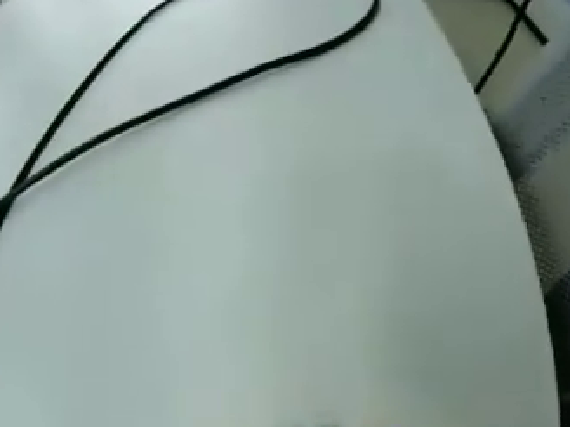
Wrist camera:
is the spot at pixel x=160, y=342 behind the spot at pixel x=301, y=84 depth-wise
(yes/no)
No
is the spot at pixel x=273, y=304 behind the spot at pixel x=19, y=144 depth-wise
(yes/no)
No
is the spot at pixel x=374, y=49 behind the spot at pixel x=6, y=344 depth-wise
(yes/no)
Yes
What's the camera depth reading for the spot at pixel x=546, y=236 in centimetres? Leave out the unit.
17.2
